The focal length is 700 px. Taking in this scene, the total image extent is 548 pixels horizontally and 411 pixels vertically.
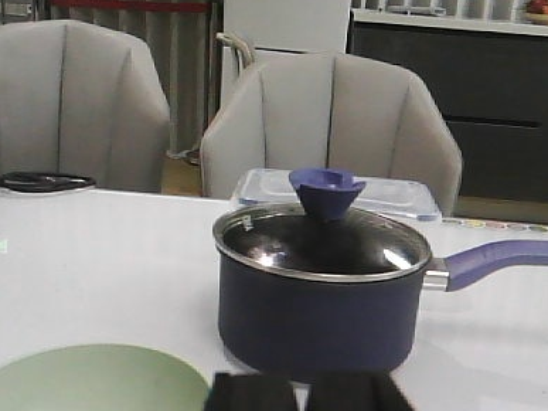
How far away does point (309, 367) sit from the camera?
49.8 cm

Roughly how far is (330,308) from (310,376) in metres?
0.057

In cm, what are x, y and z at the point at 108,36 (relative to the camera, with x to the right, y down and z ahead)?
(-38.0, -38.8, 163.8)

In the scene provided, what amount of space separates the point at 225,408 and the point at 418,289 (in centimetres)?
44.3

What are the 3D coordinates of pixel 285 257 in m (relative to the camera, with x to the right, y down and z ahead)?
(0.008, 0.037, 0.502)

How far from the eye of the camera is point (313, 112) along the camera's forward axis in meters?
1.444

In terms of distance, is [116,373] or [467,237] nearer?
[116,373]

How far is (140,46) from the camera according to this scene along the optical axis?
1648 millimetres

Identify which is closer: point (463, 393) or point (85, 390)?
point (85, 390)

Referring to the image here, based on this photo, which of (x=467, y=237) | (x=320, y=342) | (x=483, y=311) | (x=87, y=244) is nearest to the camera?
(x=320, y=342)

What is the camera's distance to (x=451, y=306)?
2.185 feet

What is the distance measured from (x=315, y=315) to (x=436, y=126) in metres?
0.933

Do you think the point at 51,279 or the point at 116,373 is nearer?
the point at 116,373

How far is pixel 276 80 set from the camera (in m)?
1.419

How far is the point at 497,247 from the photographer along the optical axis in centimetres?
54.7

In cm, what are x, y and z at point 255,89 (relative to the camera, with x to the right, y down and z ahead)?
(-3.6, -22.9, 139.7)

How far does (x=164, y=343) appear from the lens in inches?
22.02

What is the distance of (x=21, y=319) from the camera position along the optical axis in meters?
0.583

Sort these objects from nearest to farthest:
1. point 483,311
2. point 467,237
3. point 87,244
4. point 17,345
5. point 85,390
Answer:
point 85,390 < point 17,345 < point 483,311 < point 87,244 < point 467,237

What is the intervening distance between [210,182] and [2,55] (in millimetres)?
612

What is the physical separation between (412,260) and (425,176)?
837mm

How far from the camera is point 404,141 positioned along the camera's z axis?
1.384m

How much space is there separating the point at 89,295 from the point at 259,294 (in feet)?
0.699
